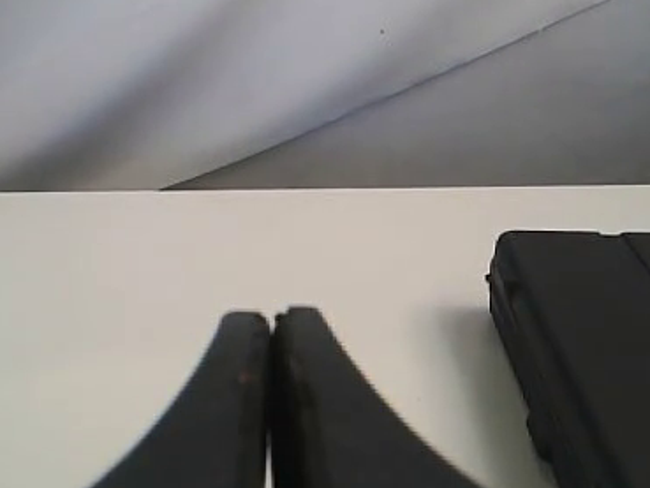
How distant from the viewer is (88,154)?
94.0 cm

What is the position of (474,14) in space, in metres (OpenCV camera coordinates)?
(0.159, -0.244, 0.923)

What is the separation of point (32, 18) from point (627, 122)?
664 millimetres

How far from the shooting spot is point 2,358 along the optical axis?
49.3 centimetres

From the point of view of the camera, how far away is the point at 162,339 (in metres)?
0.514

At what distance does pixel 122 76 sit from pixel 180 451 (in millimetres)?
869

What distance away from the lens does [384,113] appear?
37.90 inches

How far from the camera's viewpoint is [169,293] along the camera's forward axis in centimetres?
56.0

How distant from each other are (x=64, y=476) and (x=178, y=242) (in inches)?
9.32

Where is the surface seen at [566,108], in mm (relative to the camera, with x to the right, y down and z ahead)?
(269, -153, 987)

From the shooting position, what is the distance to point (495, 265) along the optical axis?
51.4cm

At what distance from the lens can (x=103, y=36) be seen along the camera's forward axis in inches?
34.66

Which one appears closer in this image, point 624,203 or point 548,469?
point 548,469

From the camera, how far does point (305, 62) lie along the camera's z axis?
922 mm

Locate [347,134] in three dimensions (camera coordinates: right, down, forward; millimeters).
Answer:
(26, -123, 970)

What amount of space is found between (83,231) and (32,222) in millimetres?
44

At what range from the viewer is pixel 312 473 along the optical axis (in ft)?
0.258

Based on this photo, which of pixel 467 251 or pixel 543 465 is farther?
pixel 467 251

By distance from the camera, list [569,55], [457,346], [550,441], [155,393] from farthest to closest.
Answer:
[569,55], [457,346], [155,393], [550,441]

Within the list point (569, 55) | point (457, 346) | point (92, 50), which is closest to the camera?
point (457, 346)

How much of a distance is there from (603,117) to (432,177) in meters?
0.200

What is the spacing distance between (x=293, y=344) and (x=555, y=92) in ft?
3.040

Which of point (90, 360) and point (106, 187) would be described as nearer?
point (90, 360)
